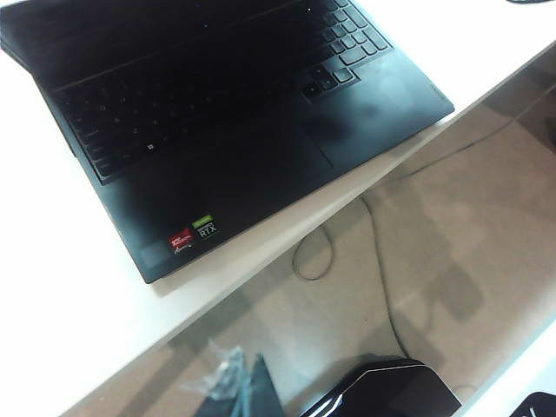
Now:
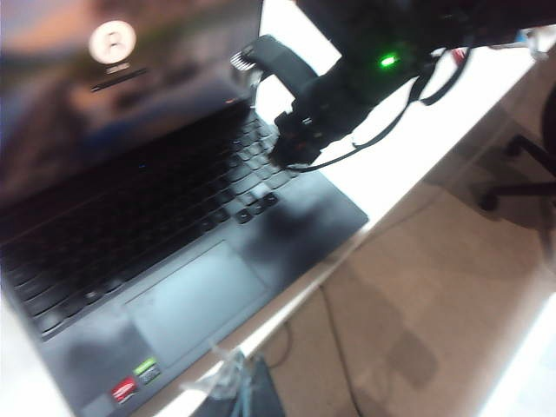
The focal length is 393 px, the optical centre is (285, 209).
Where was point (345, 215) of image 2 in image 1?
[427, 101]
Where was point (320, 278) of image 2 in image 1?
[388, 165]
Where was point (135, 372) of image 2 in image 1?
[193, 225]
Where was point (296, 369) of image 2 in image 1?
[336, 284]
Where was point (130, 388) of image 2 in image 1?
[188, 239]
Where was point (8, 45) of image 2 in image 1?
out of view
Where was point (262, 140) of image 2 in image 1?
[339, 10]
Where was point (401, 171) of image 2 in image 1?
[496, 62]
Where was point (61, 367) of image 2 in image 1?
[120, 211]
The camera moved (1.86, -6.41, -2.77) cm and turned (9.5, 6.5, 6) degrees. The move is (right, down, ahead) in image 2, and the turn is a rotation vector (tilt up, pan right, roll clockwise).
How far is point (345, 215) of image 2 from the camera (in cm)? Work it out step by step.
Match in image 1: (427, 101)
Lens distortion: small
With the camera's turn undone = (427, 101) rotated by (-9.5, -6.5, -6) degrees = (367, 160)
Parallax in y = 160 - 215 = -55 px
Pixels from centre = 160 - 209 = -49 px
Depth = (focal length * move down - pixels from centre * move ahead) / parallax = (393 * (-6.41) - (-49) * (-2.77)) / (-55) = (-2519.13 - 135.73) / (-55) = -2654.86 / (-55) = 48.3 cm
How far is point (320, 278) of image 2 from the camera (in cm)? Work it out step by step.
Match in image 1: (388, 165)
Lens distortion: small
With the camera's turn undone = (388, 165) rotated by (-9.5, -6.5, -6) degrees = (339, 223)
Parallax in y = 223 - 278 = -55 px
Pixels from centre = 223 - 209 = 14 px
Depth = (focal length * move down - pixels from centre * move ahead) / parallax = (393 * (-6.41) - 14 * (-2.77)) / (-55) = (-2519.13 - (-38.78)) / (-55) = -2480.35 / (-55) = 45.1 cm
